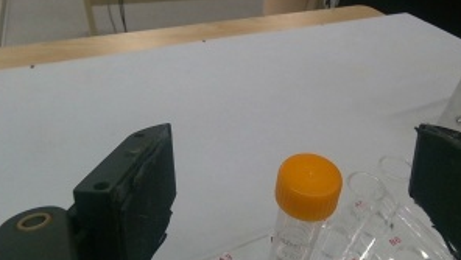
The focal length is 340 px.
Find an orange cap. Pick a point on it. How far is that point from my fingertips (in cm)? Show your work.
Where the fingertips would meet: at (288, 145), depth ≈ 11.2 cm
Orange cap: at (310, 182), depth ≈ 10.7 cm
Forward = object depth − fingertip depth = 10.7 − 11.2 = -0.5 cm
Right of the fingertips ≈ 0.7 cm
Down from the fingertips ≈ 1.2 cm
Distance = √(forward² + right² + down²) = √((-0.5)² + 0.7² + 1.2²) = 1.5 cm
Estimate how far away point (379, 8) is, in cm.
140.5
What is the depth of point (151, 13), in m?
2.267
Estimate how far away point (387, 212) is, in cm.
25.7
